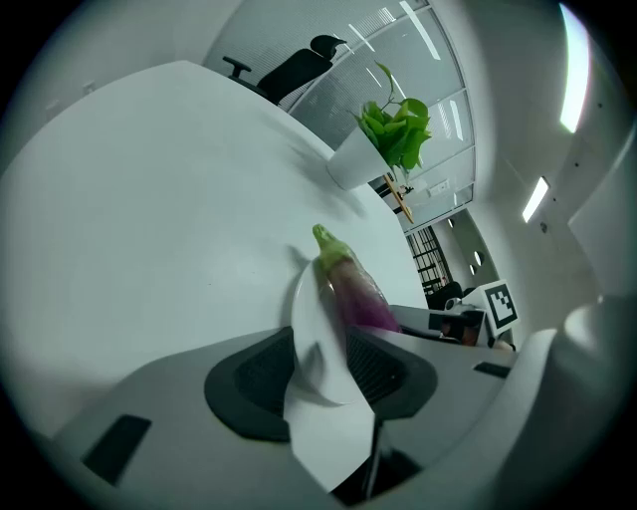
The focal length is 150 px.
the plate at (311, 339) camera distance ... 109 mm
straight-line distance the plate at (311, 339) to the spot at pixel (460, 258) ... 5124 mm
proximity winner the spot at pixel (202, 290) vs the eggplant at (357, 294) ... the spot at pixel (202, 290)
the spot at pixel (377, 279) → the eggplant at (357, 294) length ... 144 mm
